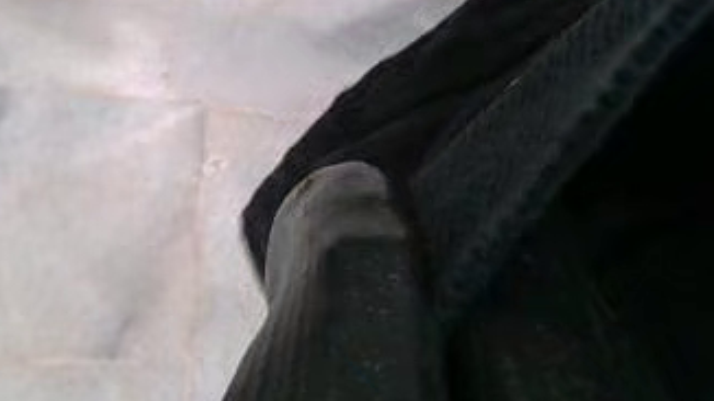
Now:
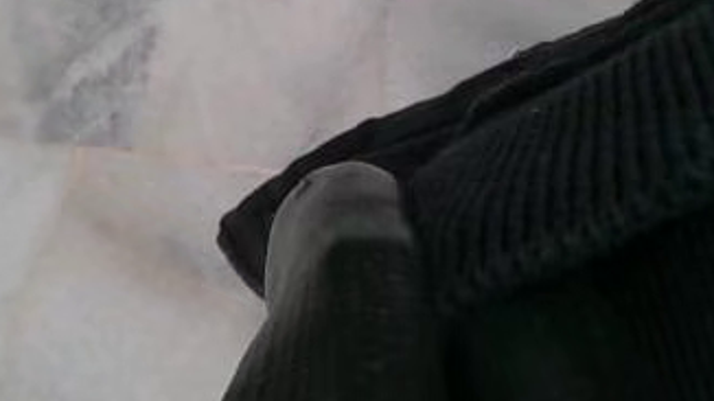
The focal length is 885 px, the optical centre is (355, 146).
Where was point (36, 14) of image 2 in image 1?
out of view
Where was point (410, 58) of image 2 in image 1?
[223, 233]
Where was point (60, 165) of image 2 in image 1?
out of view
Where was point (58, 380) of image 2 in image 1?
out of view
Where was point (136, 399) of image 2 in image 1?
out of view
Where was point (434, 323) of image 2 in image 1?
on the gripper
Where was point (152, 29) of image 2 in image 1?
out of view
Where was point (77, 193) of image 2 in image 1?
out of view
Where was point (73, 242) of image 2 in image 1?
out of view
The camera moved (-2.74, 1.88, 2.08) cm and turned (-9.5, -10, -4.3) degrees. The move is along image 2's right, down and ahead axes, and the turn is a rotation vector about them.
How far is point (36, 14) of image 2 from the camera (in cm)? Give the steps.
In image 1: out of view, so can't triangulate
Depth ≈ 74.7 cm
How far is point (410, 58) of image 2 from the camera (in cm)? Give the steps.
In image 1: (223, 233)
Lens distortion: small
Without the rotation = (223, 233) rotated by (9.5, 10, 4.3) degrees = (378, 81)
Parallax in x = 378 − 410 = -32 px
Pixels from centre = 378 − 355 = 23 px
Depth = (focal length × move right − pixels from centre × move ahead) / parallax = (885 × (-2.74) − 23 × 2.08) / (-32) = (-2424.9 − 47.84) / (-32) = -2472.74 / (-32) = 77.3 cm
